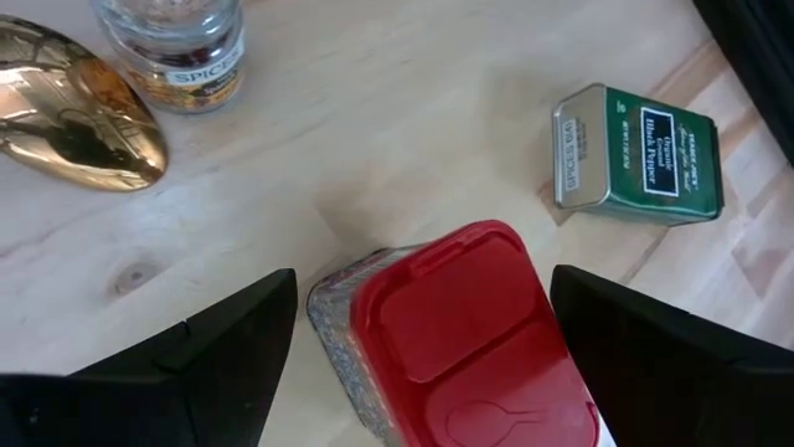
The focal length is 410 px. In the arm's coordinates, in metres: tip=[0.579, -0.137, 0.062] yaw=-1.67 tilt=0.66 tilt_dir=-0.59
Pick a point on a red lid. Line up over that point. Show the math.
Red lid: at (472, 335)
Going straight down, the gripper lands at: (434, 290)
Error right in the picture ≈ 0.001 m
Error up in the picture ≈ -0.011 m
Picture right, in the arm's axes = (cos(yaw), sin(yaw)) = (cos(-1.67), sin(-1.67)) = (-0.099, -0.995)
Picture up, in the arm's axes = (-sin(yaw), cos(yaw)) = (0.995, -0.099)
Move = error right × picture right + error up × picture up = 0.001 × (-0.099, -0.995) + (-0.011) × (0.995, -0.099) = (-0.011, 0.000) m
Target = tip + move = (0.579, -0.137) + (-0.011, 0.000) = (0.568, -0.137) m
Distance to move = √((-0.011)² + 0.000²) = 0.011 m
Lined up before moving (within 0.02 m)? 0.011 < 0.02, so yes
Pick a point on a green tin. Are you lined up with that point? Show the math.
Green tin: at (639, 157)
Going straight down, the gripper lands at: (434, 290)
Error right in the picture ≈ 0.124 m
Error up in the picture ≈ 0.066 m
Picture right, in the arm's axes = (cos(yaw), sin(yaw)) = (cos(-1.67), sin(-1.67)) = (-0.099, -0.995)
Picture up, in the arm's axes = (-sin(yaw), cos(yaw)) = (0.995, -0.099)
Move = error right × picture right + error up × picture up = 0.124 × (-0.099, -0.995) + 0.066 × (0.995, -0.099) = (0.053, -0.130) m
Target = tip + move = (0.579, -0.137) + (0.053, -0.130) = (0.632, -0.267) m
Distance to move = √(0.053² + (-0.130)²) = 0.140 m
Lined up (within 0.02 m)? 0.140 ≥ 0.02, so no
